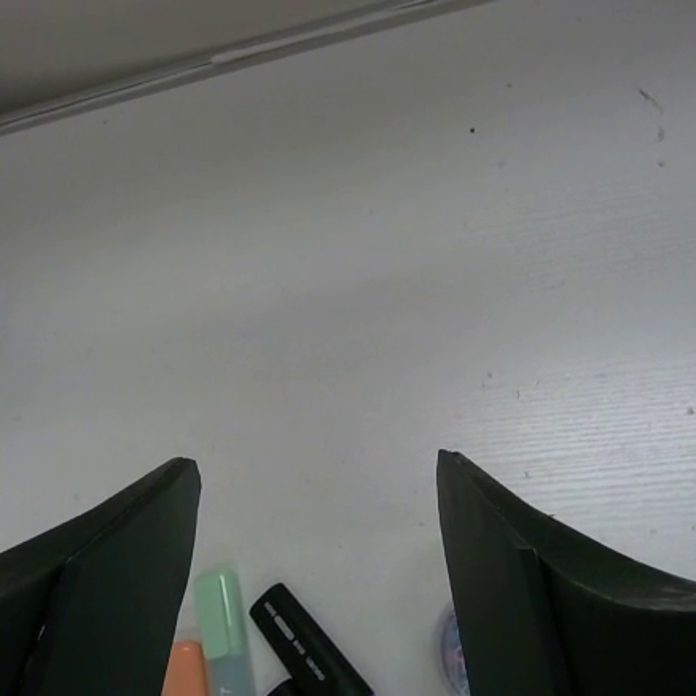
To grasp the orange marker @ (185, 693), the jaws have to slide left.
The purple-ended marker @ (330, 684) is located 189 millimetres from the end effector's fingertips.
